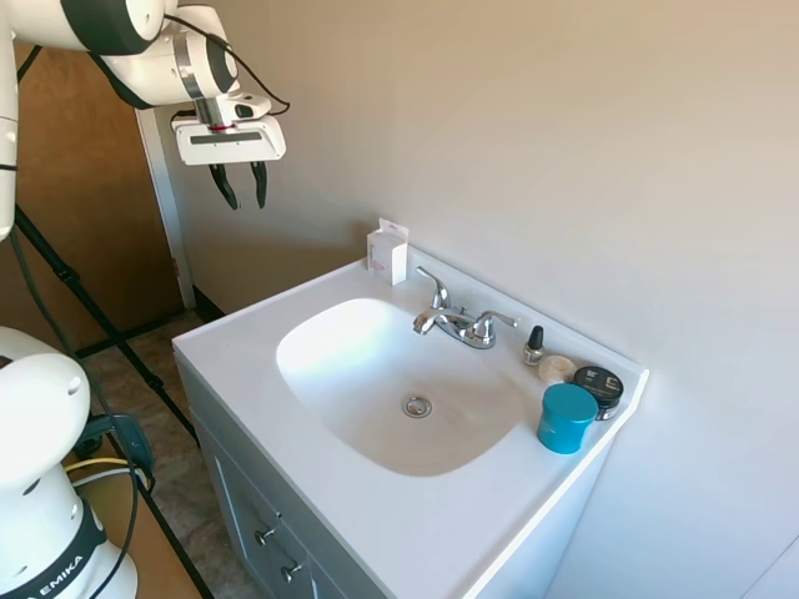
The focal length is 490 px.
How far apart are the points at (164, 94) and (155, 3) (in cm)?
38.6
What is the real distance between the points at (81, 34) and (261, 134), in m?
0.513
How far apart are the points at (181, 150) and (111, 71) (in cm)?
24.4
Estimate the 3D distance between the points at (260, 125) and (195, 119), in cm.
13.3
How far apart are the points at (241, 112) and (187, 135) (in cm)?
12.8
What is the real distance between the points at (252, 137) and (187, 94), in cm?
15.0
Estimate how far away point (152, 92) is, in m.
0.733
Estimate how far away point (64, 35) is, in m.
0.376
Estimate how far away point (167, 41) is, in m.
0.715
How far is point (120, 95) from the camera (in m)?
0.726
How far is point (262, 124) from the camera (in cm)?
85.8
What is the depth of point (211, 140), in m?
0.897
